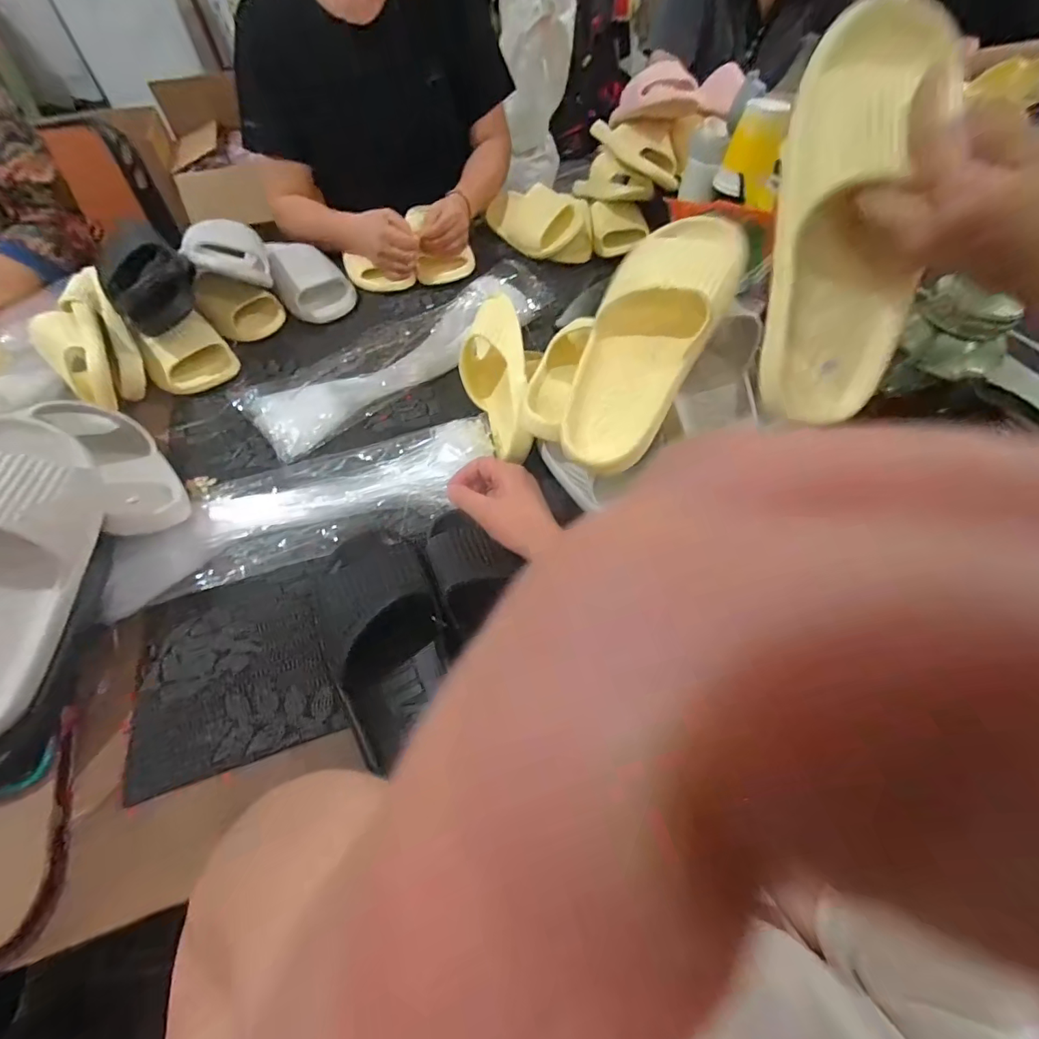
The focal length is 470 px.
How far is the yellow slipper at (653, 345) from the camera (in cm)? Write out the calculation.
Edge pixels: (716, 217), (574, 463)
Actual size parallel to the image plane ≈ 25.4 cm
Apparent size = √((716 − 574)² + (463 − 217)²) = 284 px
Distance = focal length × actual size / apparent size = 470 × 25.4 / 284 = 42.0 cm
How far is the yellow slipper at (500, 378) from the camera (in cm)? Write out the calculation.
Edge pixels: (489, 297), (521, 464)
Actual size parallel to the image plane ≈ 20.8 cm
Apparent size = √((521 − 489)² + (464 − 297)²) = 170 px
Distance = focal length × actual size / apparent size = 470 × 20.8 / 170 = 57.5 cm
